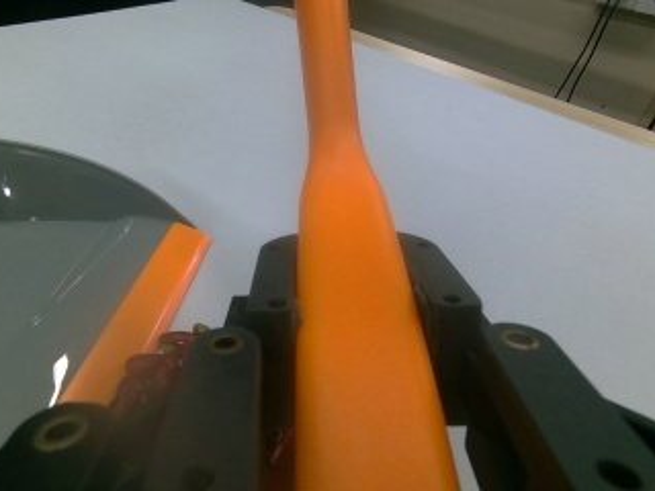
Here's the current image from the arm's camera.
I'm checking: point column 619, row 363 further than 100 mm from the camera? Yep
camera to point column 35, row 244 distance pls Maybe 174 mm.
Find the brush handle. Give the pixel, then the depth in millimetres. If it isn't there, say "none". column 353, row 307, 83 mm
